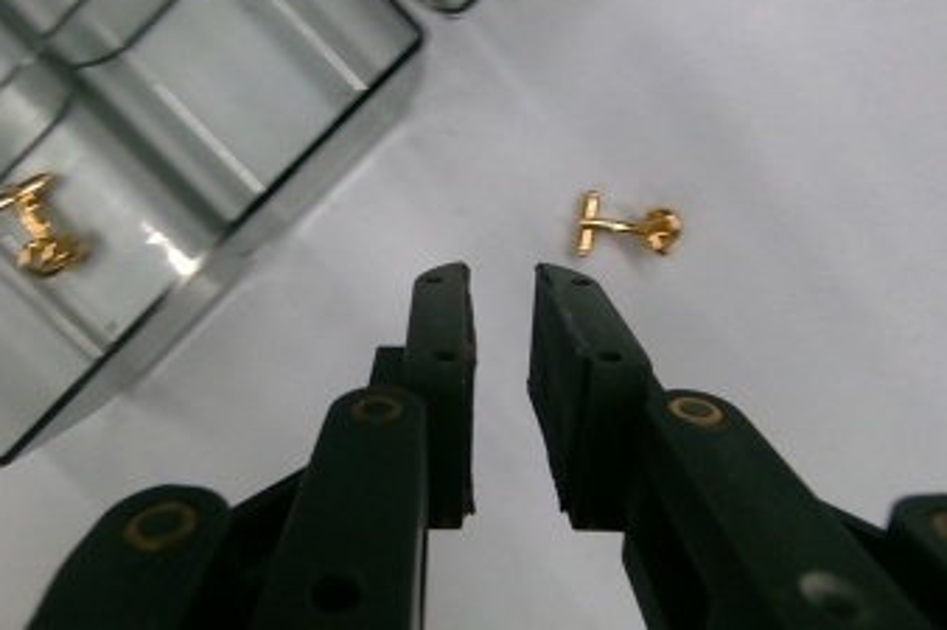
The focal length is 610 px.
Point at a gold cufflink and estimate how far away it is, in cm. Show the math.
Position in the image: (54, 250)
Edge pixels: (14, 185), (58, 273)
Size in the image = sqrt((58 - 14)^2 + (273 - 185)^2) = 98 px
Real size ≈ 2.5 cm
Depth = focal length * real size / size in the image = 610 * 2.5 / 98 = 15.6 cm
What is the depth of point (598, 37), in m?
0.16
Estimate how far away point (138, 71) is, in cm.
15.5
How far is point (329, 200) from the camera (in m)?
0.16
